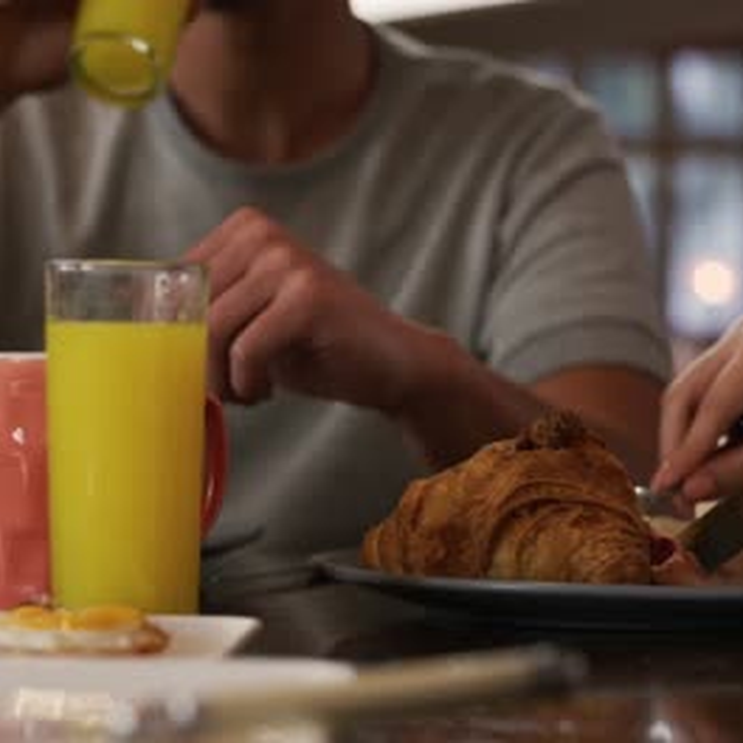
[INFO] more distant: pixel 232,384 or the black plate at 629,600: Pixel 232,384.
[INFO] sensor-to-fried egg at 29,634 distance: 107 centimetres.
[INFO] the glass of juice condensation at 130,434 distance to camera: 121 centimetres.
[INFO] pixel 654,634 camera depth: 124 centimetres.
